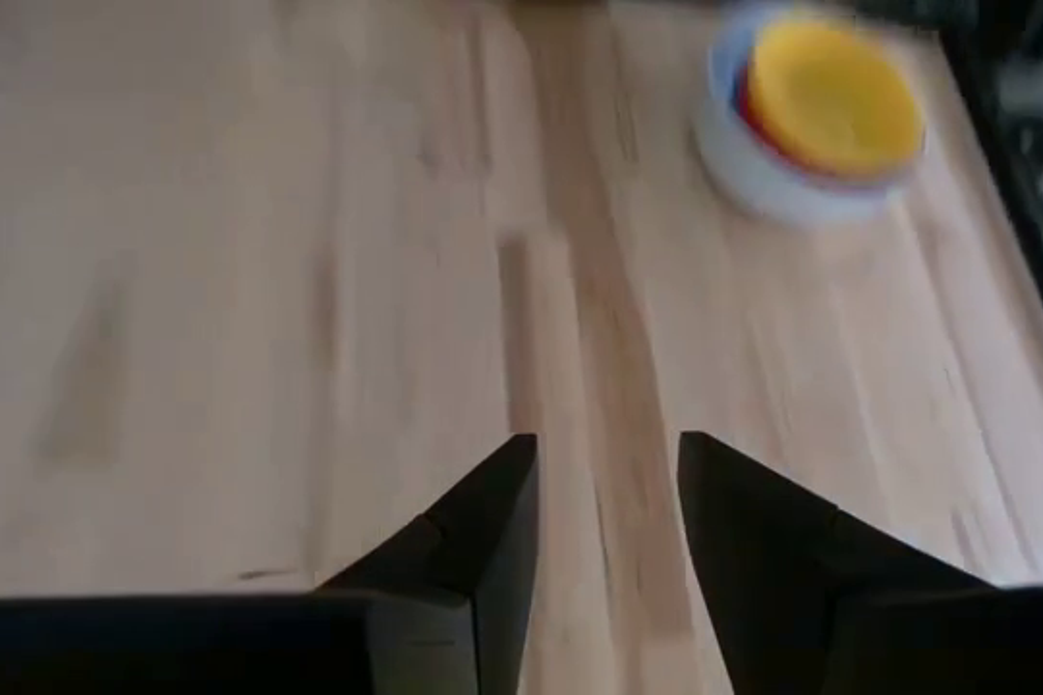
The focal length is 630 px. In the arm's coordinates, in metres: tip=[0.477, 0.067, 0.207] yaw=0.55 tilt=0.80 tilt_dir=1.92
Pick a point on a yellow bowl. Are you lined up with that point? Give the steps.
Yellow bowl: pixel (837, 109)
Where the gripper would land if it went straight down: (489, 567)
Error right in the image ≈ 0.201 m
Error up in the image ≈ 0.274 m
Image right, in the arm's axes = (cos(yaw), sin(yaw)) = (cos(0.55), sin(0.55)) = (0.853, 0.523)
Image up, in the arm's axes = (-sin(yaw), cos(yaw)) = (-0.523, 0.853)
Move = error right × image right + error up × image up = 0.201 × (0.853, 0.523) + 0.274 × (-0.523, 0.853) = (0.028, 0.339) m
Target = tip + move = (0.477, 0.067) + (0.028, 0.339) = (0.505, 0.406) m
Distance to move = √(0.028² + 0.339²) = 0.340 m
Lined up (within 0.02 m)? 0.340 ≥ 0.02, so no
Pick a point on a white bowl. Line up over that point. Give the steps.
White bowl: pixel (806, 199)
Where the gripper would land if it went straight down: (489, 567)
Error right in the image ≈ 0.186 m
Error up in the image ≈ 0.220 m
Image right, in the arm's axes = (cos(yaw), sin(yaw)) = (cos(0.55), sin(0.55)) = (0.853, 0.523)
Image up, in the arm's axes = (-sin(yaw), cos(yaw)) = (-0.523, 0.853)
Move = error right × image right + error up × image up = 0.186 × (0.853, 0.523) + 0.220 × (-0.523, 0.853) = (0.044, 0.285) m
Target = tip + move = (0.477, 0.067) + (0.044, 0.285) = (0.521, 0.352) m
Distance to move = √(0.044² + 0.285²) = 0.288 m
Lined up before the move (within 0.02 m)? 0.288 ≥ 0.02, so no
